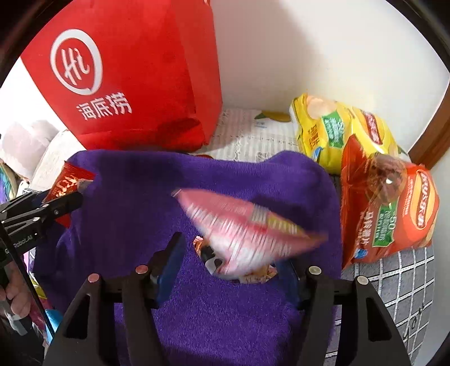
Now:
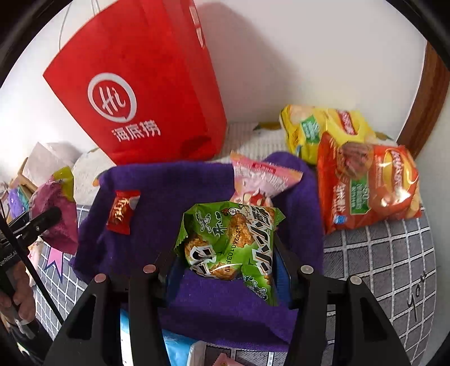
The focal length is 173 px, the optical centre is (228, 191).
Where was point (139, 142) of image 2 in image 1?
[107, 122]
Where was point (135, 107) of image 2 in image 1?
[100, 75]
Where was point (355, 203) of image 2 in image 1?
[379, 234]
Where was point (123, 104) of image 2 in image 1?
[86, 71]
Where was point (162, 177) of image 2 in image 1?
[131, 170]
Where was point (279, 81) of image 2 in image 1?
[296, 64]
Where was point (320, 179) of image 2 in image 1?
[343, 197]
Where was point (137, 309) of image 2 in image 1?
on the gripper
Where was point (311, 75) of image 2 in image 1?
[335, 64]
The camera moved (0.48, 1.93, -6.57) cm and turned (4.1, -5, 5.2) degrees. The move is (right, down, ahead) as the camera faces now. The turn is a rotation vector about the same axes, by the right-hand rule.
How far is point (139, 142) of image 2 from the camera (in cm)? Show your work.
Same point in image 1: (107, 122)
Lens distortion: too large to triangulate
Estimated depth: about 23.8 cm
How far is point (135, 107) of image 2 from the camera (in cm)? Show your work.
Same point in image 1: (100, 75)
Lens distortion: too large to triangulate
Estimated depth: about 17.8 cm
